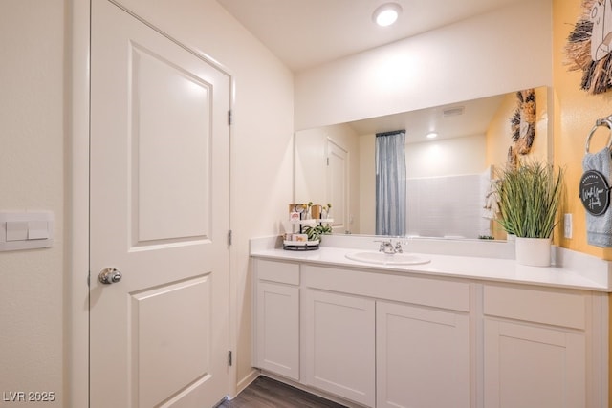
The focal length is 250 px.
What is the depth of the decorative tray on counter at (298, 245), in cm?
199.2
